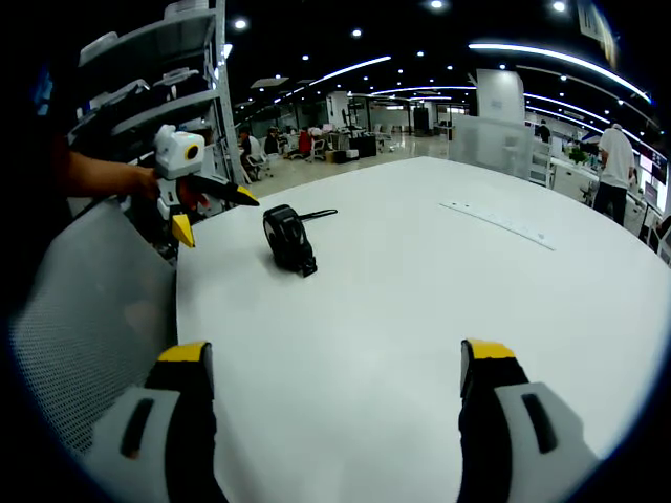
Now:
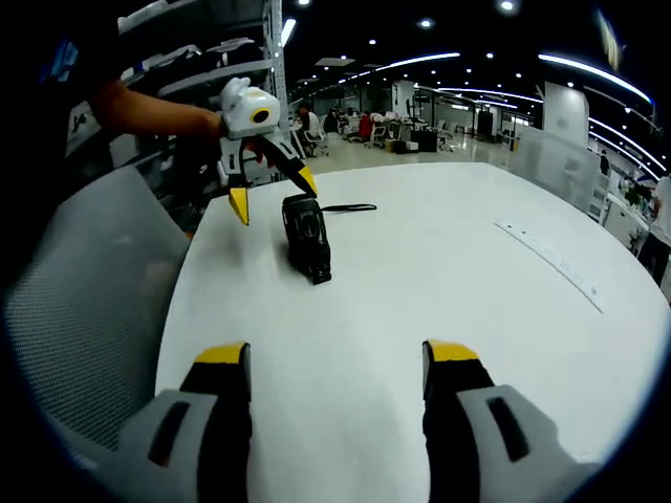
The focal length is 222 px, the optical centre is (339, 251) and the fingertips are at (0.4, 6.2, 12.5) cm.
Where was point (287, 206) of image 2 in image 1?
[269, 217]
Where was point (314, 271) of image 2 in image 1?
[302, 266]
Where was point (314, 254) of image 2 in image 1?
[298, 252]
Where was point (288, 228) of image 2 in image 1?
[272, 236]
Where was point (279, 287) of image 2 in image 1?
[274, 285]
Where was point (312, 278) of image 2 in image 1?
[302, 271]
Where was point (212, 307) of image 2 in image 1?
[218, 313]
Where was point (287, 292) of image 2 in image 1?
[281, 289]
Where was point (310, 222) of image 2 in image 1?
[293, 225]
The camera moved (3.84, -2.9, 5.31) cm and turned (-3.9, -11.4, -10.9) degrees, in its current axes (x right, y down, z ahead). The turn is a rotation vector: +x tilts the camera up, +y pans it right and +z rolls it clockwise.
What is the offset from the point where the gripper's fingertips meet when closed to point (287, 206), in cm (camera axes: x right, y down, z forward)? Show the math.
Same point in image 1: (269, 217)
Lens distortion: small
Without the rotation = (269, 217) rotated by (3.9, 11.4, 10.9) degrees = (323, 195)
Shift in x = 323 - 287 = 36 px
Pixels from centre = 323 - 339 = -16 px
Depth = (focal length * move right - pixels from centre * move ahead) / shift = (222 * 3.84 - (-16) * 5.31) / 36 = (852.48 - (-84.96)) / 36 = 937.44 / 36 = 26.0 cm
Right of the camera ~ -6.2 cm
Down from the camera ~ -5.4 cm
Offset = (right, down, depth) - fingertips = (-6.2, -5.4, 26.0) - (0.4, 6.2, 12.5) = (-6.6, -11.6, 13.5) cm
Is that point where the fingertips would close? no
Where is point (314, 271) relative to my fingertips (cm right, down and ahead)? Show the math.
Same point in image 1: (302, 266)
Lens distortion: small
Without the rotation = (302, 266) rotated by (3.9, 11.4, 10.9) degrees = (346, 248)
Shift in x = 346 - 314 = 32 px
Pixels from centre = 346 - 339 = 7 px
Depth = (focal length * move right - pixels from centre * move ahead) / shift = (222 * 3.84 - 7 * 5.31) / 32 = (852.48 - 37.17) / 32 = 815.31 / 32 = 25.5 cm
Right of the camera = (x - centre x) * depth / focal length = (314 - 339) * 25.5 / 222 = -2.9 cm
Down from the camera = (y - centre y) * depth / focal length = (271 - 251) * 25.5 / 222 = 2.3 cm
Offset = (right, down, depth) - fingertips = (-2.9, 2.3, 25.5) - (0.4, 6.2, 12.5) = (-3.3, -3.9, 13.0) cm
Is that point where the fingertips would close? no
